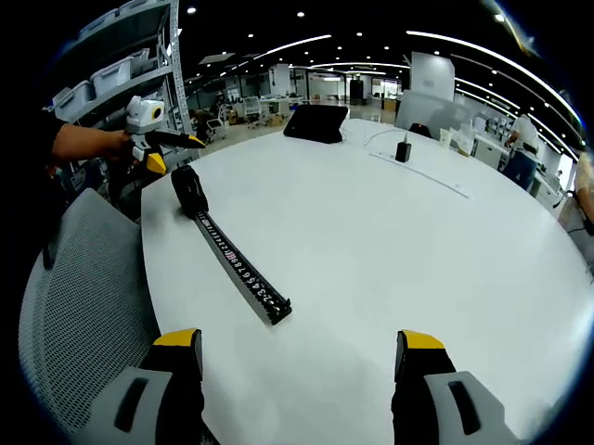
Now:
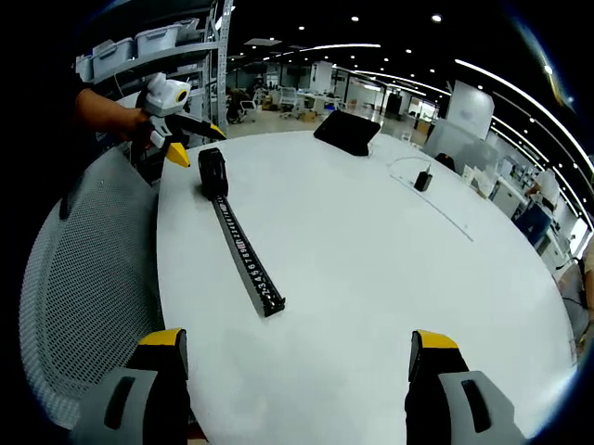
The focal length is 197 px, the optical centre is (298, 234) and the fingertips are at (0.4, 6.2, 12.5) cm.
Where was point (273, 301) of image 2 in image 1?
[277, 306]
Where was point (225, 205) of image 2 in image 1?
[207, 220]
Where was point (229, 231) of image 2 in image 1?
[216, 244]
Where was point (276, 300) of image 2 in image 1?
[280, 305]
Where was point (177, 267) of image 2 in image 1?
[170, 291]
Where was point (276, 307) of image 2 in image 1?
[282, 312]
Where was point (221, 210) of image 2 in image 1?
[204, 226]
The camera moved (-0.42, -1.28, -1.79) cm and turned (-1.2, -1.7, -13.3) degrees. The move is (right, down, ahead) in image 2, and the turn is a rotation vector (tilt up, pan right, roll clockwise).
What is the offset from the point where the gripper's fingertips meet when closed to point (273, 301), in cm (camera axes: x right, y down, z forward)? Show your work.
In image 1: (277, 306)
Lens distortion: small
Without the rotation = (277, 306) rotated by (1.2, 1.7, 13.3) degrees = (268, 295)
Disparity in y = 295 − 301 = -6 px, too small to triangulate
Estimated depth ≈ 19.5 cm
Right of the camera ≈ -2.7 cm
Down from the camera ≈ 7.0 cm
From the fingertips = (right, down, depth) − fingertips = (-2.7, 7.0, 19.5) − (0.4, 6.2, 12.5) = (-3.1, 0.8, 7.0) cm
Between the fingers? no
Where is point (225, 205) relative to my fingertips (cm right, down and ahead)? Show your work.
In image 1: (207, 220)
Lens distortion: small
Without the rotation = (207, 220) rotated by (1.2, 1.7, 13.3) degrees = (220, 196)
Disparity in y = 196 − 205 = -9 px, too small to triangulate
Estimated depth ≈ 31.4 cm
Right of the camera ≈ -12.5 cm
Down from the camera ≈ -4.9 cm
From the fingertips = (right, down, depth) − fingertips = (-12.5, -4.9, 31.4) − (0.4, 6.2, 12.5) = (-12.9, -11.1, 18.9) cm
Between the fingers? no
